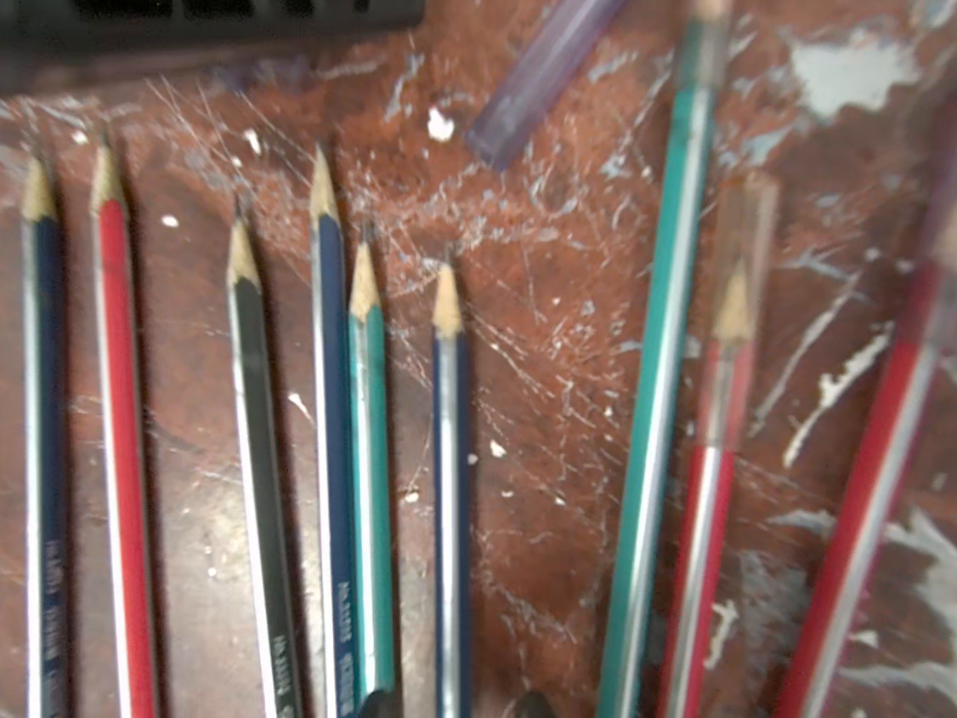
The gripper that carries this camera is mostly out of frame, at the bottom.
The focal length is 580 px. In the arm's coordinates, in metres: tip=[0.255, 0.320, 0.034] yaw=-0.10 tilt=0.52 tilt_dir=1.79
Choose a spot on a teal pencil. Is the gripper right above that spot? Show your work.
Teal pencil: pixel (370, 407)
Going straight down, the gripper lands at: (475, 659)
Error right in the picture ≈ -0.021 m
Error up in the picture ≈ 0.047 m
Picture right, in the arm's axes = (cos(yaw), sin(yaw)) = (cos(-0.10), sin(-0.10)) = (0.995, -0.100)
Picture up, in the arm's axes = (-sin(yaw), cos(yaw)) = (0.100, 0.995)
Move = error right × picture right + error up × picture up = -0.021 × (0.995, -0.100) + 0.047 × (0.100, 0.995) = (-0.016, 0.049) m
Goal = tip + move = (0.255, 0.320) + (-0.016, 0.049) = (0.239, 0.369) m
Length of the move = √((-0.016)² + 0.049²) = 0.052 m
Lined up (within 0.02 m)? 0.052 ≥ 0.02, so no
